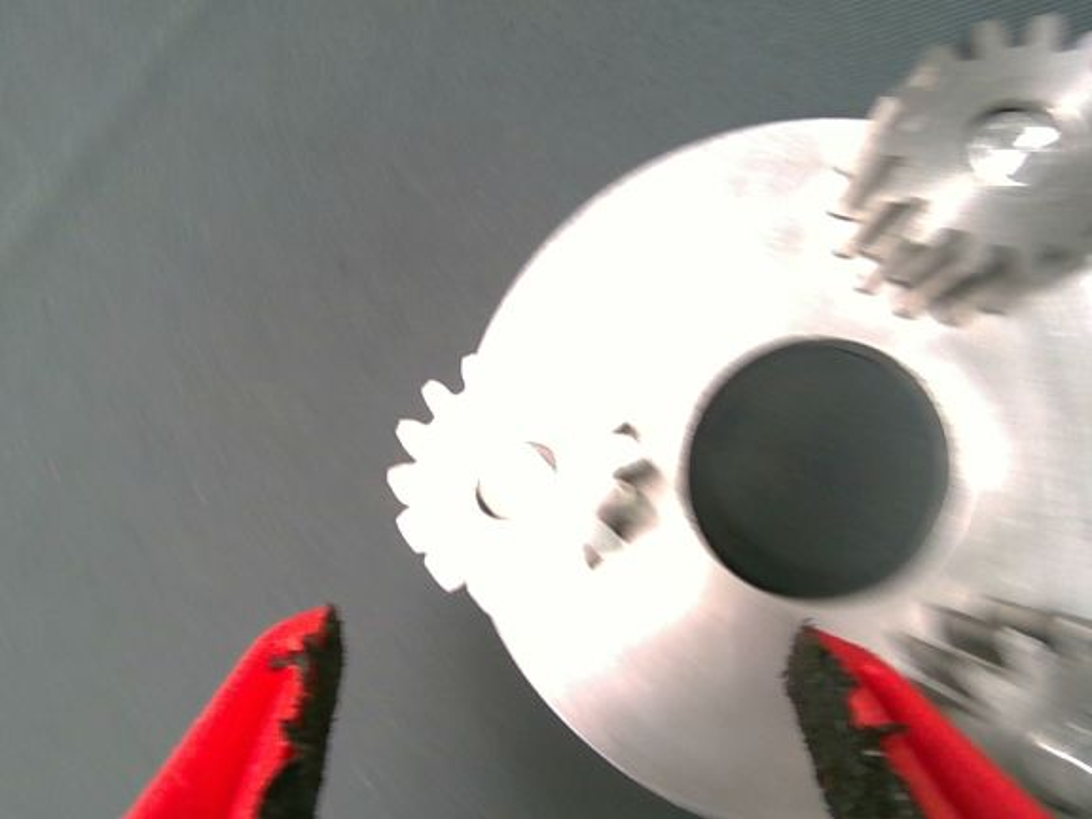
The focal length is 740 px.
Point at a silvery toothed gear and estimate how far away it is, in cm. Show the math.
Position in the image: (689, 412)
Edges: (575, 214), (930, 614)
Apparent size = √((930 - 575)² + (614 - 214)²) = 535 px
Physical size ≈ 10.0 cm
Depth = focal length × physical size / apparent size = 740 × 10.0 / 535 = 13.8 cm
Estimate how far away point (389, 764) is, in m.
0.153
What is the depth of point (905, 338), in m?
0.135
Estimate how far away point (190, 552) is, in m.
0.162
